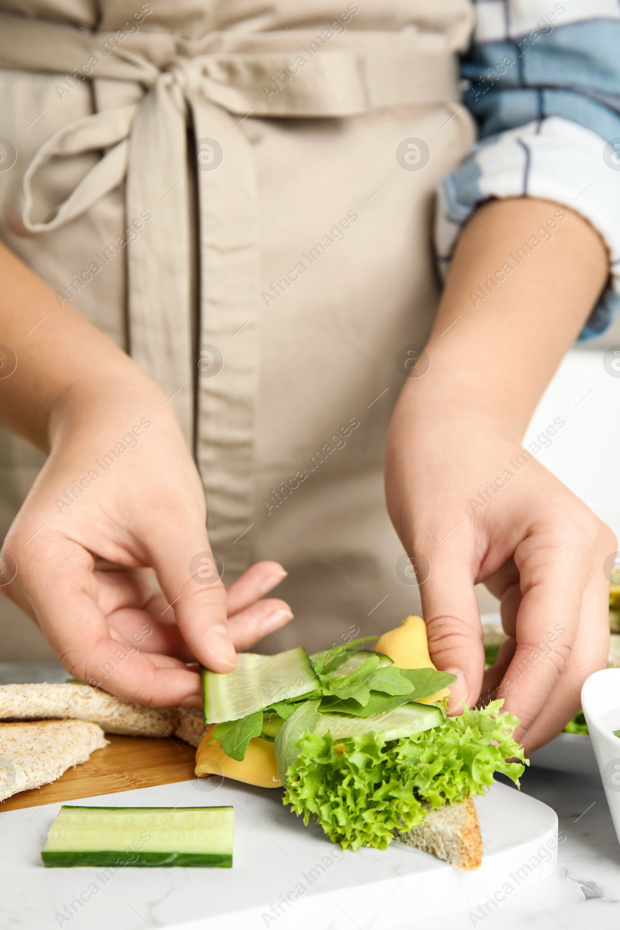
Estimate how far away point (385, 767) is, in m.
0.96
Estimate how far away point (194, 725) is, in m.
1.03
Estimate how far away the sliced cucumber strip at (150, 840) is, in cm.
93.9
